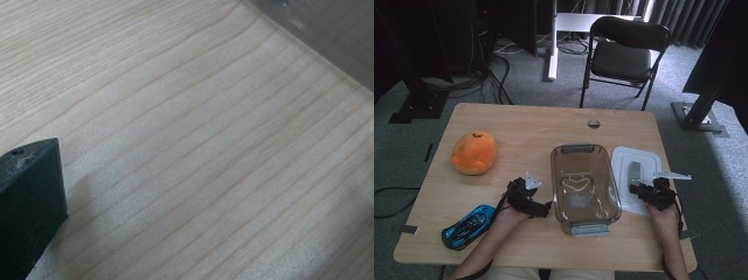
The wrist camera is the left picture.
Which is farther out, the point at (227,161) or the box wall at (360,35)? -> The box wall at (360,35).
From where this photo was taken, how far away is the point at (358,65)? -> 0.119 meters.
Tell me which of the point at (116,123) and the point at (329,279) sits nearer to the lens. -> The point at (329,279).
